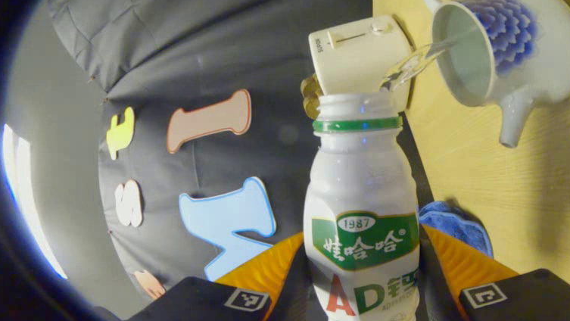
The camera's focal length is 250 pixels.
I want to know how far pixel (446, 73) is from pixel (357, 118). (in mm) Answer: around 151 millimetres
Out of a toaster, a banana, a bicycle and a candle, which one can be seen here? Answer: Toaster
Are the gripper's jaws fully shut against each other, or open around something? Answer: They are open around something, with one jaw on each side of it.
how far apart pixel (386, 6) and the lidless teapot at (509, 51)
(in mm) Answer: around 481 millimetres
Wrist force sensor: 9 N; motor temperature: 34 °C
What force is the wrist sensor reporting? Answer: The wrist sensor is reporting a force of 9 N.
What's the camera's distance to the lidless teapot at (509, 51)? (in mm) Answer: around 88 millimetres
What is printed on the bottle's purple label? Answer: The label is green, reading 1987 and 娃哈哈.
